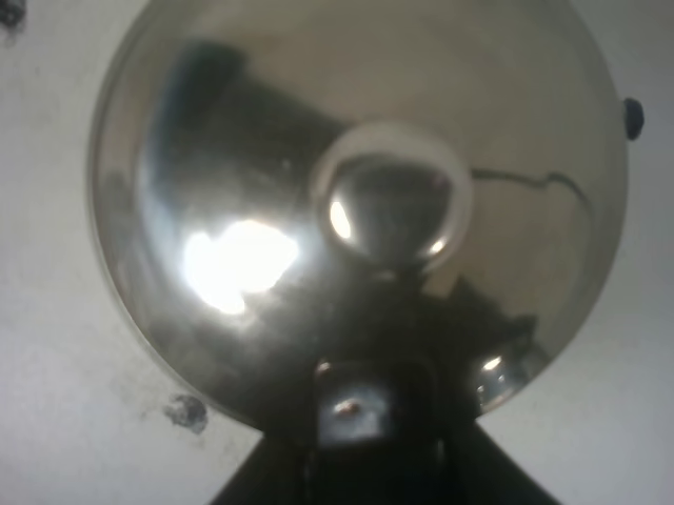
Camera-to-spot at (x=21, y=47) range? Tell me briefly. Maybe 17 centimeters.
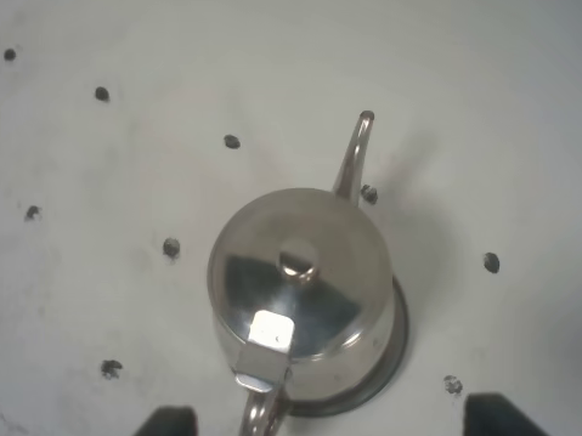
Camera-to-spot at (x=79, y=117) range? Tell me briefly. Maybe 44 centimeters.
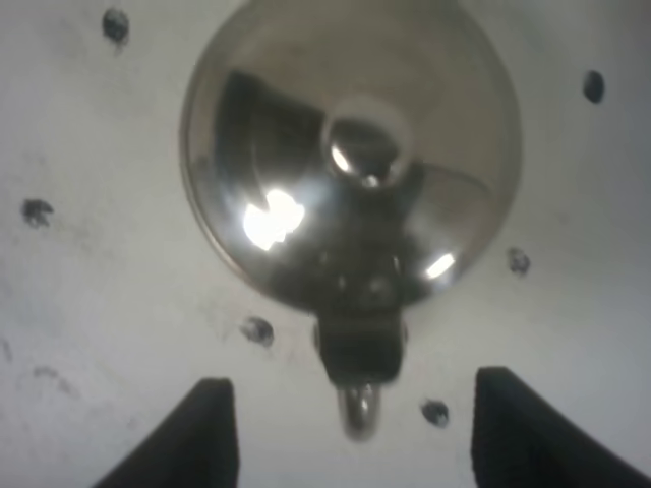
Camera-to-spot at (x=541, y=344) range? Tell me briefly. Maybe 23 centimeters.
